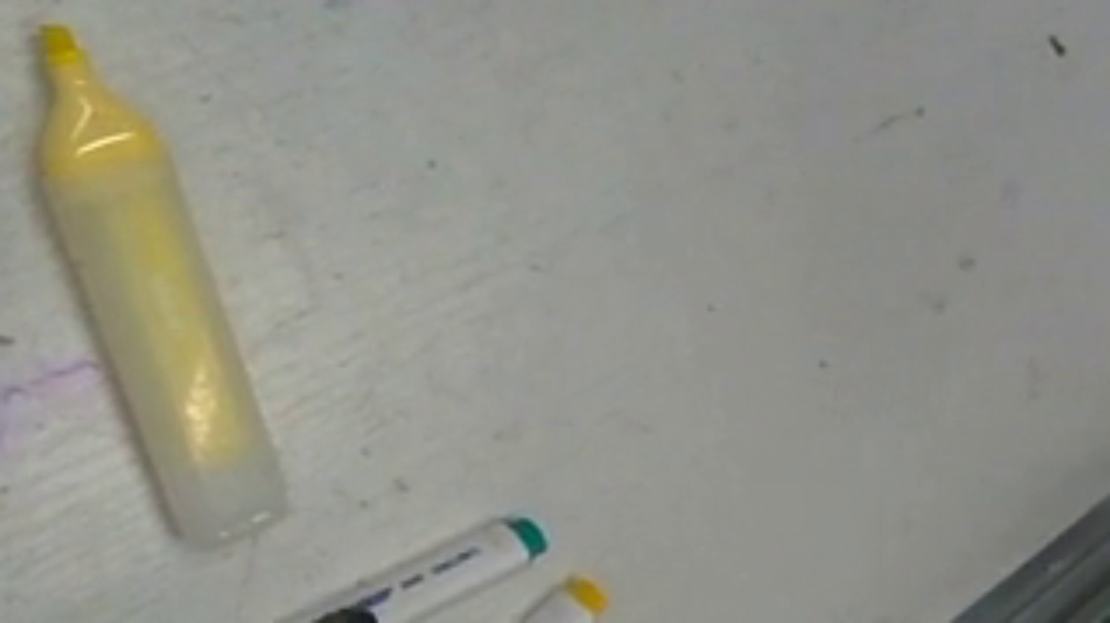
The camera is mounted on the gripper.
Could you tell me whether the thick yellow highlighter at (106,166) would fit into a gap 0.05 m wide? yes
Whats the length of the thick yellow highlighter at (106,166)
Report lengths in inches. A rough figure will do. Roughly 4 in.
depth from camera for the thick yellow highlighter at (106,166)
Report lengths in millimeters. Looks like 251 mm.
